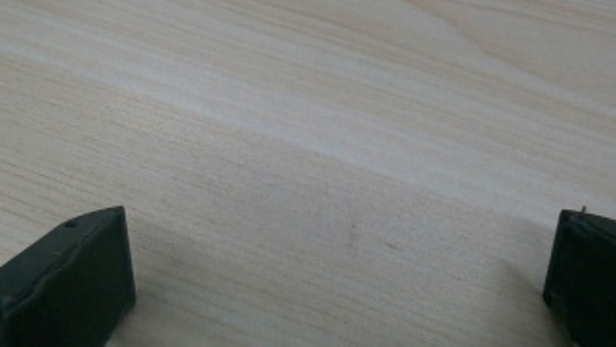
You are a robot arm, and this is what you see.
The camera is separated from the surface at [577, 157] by 11.7 cm.
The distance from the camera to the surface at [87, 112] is 12.2 cm.
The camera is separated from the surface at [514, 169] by 11.5 cm.
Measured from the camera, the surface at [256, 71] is 13.1 cm away.
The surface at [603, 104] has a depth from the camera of 12.6 cm.
